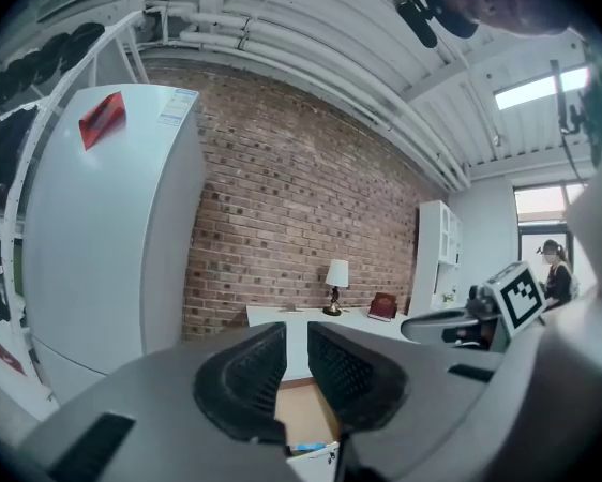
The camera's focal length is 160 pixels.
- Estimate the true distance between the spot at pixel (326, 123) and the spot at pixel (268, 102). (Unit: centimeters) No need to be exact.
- about 52 cm
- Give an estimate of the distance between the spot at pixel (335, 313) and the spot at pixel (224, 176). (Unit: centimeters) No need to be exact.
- about 115 cm
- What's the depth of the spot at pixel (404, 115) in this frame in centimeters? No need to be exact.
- about 120 cm
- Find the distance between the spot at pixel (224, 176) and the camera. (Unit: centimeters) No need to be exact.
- about 90 cm
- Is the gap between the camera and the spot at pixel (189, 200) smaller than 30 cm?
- no
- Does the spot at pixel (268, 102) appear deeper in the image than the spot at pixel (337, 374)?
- yes
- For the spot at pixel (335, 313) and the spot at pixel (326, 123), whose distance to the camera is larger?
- the spot at pixel (326, 123)
